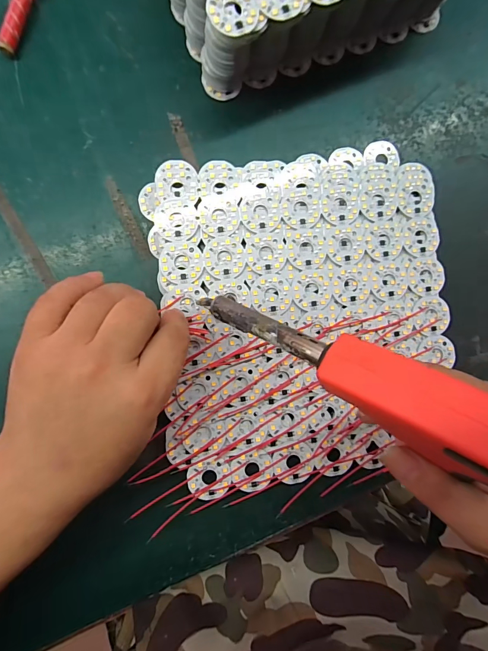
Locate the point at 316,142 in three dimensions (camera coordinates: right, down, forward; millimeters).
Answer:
(59, -149, 293)

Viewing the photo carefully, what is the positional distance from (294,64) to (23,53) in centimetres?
20.6

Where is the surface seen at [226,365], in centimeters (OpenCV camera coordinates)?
(-1.3, 2.9, 25.8)

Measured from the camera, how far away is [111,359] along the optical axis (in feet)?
0.58

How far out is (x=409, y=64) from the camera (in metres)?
0.31

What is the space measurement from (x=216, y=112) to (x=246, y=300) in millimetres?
154

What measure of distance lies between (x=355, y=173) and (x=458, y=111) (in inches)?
4.81

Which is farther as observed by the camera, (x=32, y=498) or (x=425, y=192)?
(x=425, y=192)

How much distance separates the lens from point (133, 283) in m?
0.27

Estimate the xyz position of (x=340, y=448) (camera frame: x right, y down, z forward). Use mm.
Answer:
(72, 92, 268)

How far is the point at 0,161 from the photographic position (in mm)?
263

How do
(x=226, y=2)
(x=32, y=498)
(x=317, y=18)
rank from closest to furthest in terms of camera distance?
(x=32, y=498), (x=226, y=2), (x=317, y=18)

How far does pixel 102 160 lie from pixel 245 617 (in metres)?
0.34

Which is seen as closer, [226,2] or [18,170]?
[226,2]

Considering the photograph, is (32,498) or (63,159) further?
(63,159)

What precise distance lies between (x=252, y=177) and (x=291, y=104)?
3.21 inches

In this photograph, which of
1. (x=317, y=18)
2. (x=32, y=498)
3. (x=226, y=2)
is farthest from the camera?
(x=317, y=18)

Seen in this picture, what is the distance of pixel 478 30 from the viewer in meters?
0.32

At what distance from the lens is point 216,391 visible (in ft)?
0.84

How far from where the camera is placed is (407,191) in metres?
0.28

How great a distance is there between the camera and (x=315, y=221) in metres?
0.27

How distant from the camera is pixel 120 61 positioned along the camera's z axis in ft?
0.90

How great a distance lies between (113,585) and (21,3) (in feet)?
1.39
